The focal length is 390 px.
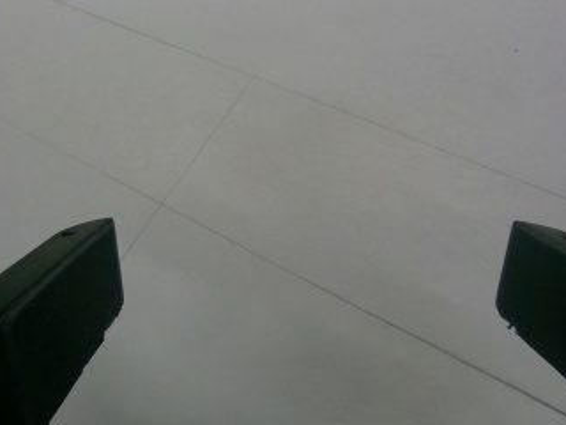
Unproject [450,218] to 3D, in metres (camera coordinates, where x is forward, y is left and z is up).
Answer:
(0.185, -0.079, -0.003)

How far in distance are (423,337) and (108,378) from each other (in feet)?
0.442

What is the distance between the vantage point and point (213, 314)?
171 mm

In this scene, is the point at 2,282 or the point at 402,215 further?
the point at 402,215

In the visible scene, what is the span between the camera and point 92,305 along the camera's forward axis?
0.249ft

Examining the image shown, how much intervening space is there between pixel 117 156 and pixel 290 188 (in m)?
0.096

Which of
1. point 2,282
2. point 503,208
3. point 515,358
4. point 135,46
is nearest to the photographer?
point 2,282

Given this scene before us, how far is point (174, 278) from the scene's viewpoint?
17.7 cm

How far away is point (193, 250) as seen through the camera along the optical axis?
18.3cm

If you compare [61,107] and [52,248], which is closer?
[52,248]

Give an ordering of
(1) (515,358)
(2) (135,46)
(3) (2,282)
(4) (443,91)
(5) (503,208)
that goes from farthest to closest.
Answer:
(2) (135,46) > (4) (443,91) > (5) (503,208) > (1) (515,358) > (3) (2,282)

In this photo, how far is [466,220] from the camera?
0.184 metres

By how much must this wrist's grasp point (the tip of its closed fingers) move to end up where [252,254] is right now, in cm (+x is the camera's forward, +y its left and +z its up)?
(6.8, 2.0, -1.3)

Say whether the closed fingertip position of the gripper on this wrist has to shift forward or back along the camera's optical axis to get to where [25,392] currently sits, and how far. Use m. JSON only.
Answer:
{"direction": "back", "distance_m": 0.056}

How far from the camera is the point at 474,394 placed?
155 millimetres

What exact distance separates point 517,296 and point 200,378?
123 mm

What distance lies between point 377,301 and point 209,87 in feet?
0.490

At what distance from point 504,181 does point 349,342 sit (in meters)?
0.111

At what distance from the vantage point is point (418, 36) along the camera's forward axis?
23.2 cm

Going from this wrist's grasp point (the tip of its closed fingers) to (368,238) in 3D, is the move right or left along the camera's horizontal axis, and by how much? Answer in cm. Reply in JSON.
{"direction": "right", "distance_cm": 3.5}

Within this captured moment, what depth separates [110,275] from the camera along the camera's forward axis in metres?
0.083

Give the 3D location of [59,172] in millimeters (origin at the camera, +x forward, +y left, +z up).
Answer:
(203, 121, 21)

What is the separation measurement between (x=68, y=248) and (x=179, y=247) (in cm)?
11.3

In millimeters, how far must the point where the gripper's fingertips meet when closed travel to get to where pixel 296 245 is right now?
70

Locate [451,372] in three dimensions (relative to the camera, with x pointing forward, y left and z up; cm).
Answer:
(15.8, -6.9, -6.5)

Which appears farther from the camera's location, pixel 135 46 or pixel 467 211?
pixel 135 46

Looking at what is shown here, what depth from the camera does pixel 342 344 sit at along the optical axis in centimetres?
16.4
